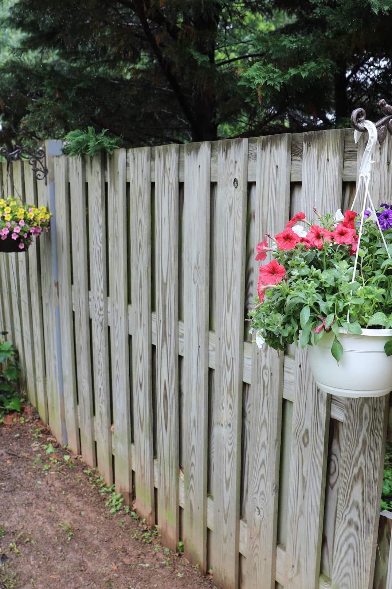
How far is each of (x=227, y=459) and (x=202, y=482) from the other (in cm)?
26

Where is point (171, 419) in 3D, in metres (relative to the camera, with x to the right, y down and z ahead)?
(-0.12, 0.61, 2.77)

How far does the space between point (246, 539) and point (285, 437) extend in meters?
0.55

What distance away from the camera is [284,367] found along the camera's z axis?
2.06m

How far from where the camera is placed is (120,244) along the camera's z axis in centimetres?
310

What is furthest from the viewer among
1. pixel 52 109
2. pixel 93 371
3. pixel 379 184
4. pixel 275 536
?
pixel 52 109

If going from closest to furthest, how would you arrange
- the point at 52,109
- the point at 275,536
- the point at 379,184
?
1. the point at 379,184
2. the point at 275,536
3. the point at 52,109

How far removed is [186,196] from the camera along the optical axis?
2503 millimetres

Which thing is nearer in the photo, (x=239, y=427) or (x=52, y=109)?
(x=239, y=427)

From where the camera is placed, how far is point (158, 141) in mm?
5183

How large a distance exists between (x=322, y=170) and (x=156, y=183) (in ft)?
3.56

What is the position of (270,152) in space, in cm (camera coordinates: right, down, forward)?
(26, -49, 203)

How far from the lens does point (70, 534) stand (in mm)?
3011

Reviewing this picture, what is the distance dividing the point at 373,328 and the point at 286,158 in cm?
80

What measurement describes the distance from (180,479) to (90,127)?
1896mm

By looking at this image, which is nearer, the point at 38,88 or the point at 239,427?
the point at 239,427

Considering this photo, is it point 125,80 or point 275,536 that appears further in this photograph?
point 125,80

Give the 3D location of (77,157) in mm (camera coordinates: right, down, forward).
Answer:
(-704, -808, 3470)

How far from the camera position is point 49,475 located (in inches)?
142

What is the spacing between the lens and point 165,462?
9.40ft

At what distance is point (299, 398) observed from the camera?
78.6 inches

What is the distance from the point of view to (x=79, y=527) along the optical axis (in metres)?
3.07

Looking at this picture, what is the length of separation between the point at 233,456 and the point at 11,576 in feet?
4.09
